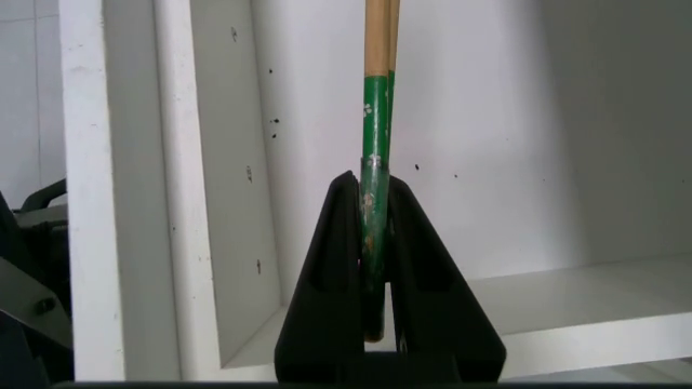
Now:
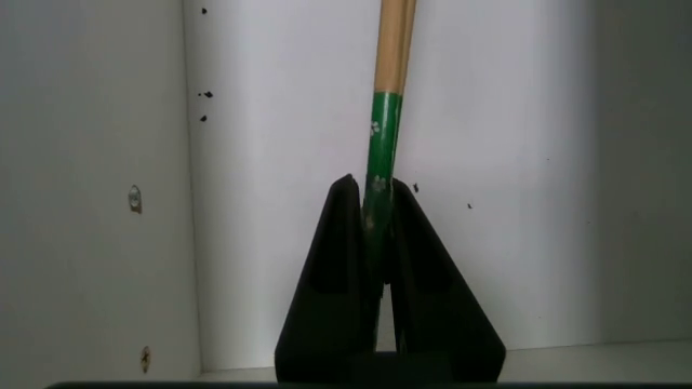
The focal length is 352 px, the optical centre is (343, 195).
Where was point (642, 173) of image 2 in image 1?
[599, 139]
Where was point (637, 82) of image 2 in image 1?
[582, 74]
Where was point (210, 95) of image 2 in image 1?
[277, 121]
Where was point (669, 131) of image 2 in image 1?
[614, 106]
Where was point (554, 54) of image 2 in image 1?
[516, 63]
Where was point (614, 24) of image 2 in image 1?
[557, 36]
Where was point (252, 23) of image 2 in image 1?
[300, 70]
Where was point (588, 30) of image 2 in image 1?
[539, 43]
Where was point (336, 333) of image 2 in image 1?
on the gripper
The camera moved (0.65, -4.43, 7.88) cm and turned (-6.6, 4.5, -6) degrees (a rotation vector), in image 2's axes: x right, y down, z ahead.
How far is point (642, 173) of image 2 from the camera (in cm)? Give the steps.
Same point in image 1: (599, 139)
Lens distortion: small
With the camera's turn undone = (599, 139) rotated by (6.6, -4.5, 6) degrees = (570, 126)
Shift in x = 570 - 642 = -72 px
Pixels from centre = 570 - 343 = 227 px
Depth = (focal length × move right - pixels from centre × move ahead) / shift = (352 × 0.65 - 227 × 7.88) / (-72) = (228.8 - 1788.76) / (-72) = -1559.96 / (-72) = 21.7 cm
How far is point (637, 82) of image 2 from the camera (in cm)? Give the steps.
Same point in image 1: (582, 74)
Lens distortion: small
With the camera's turn undone = (582, 74) rotated by (6.6, -4.5, 6) degrees = (566, 59)
Shift in x = 566 - 637 = -71 px
Pixels from centre = 566 - 343 = 223 px
Depth = (focal length × move right - pixels from centre × move ahead) / shift = (352 × 0.65 - 223 × 7.88) / (-71) = (228.8 - 1757.24) / (-71) = -1528.44 / (-71) = 21.5 cm
